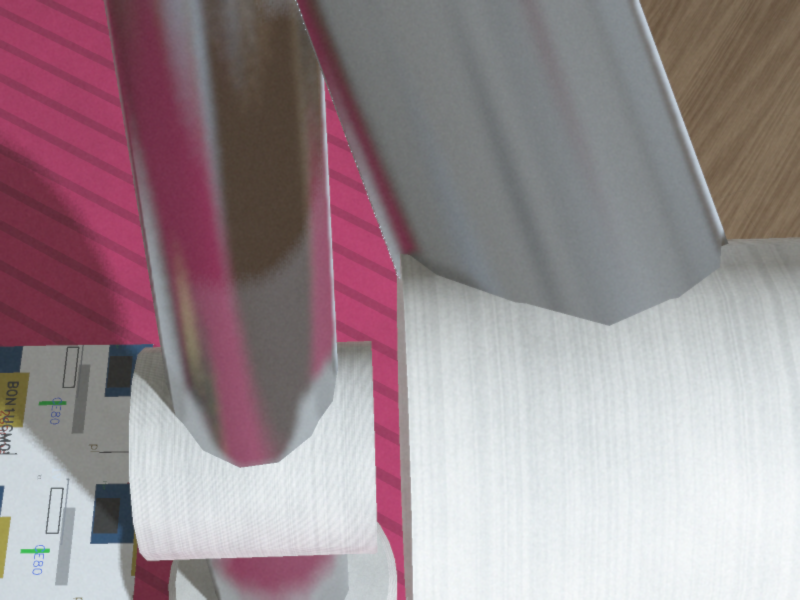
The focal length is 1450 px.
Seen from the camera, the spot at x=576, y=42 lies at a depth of 276 mm.
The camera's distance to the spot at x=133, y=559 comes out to 773 mm.
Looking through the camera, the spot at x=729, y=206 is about 2043 mm away.
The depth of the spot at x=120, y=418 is 817 mm.
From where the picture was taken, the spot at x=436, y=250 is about 284 mm away.
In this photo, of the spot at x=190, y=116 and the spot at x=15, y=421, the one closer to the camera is the spot at x=190, y=116.
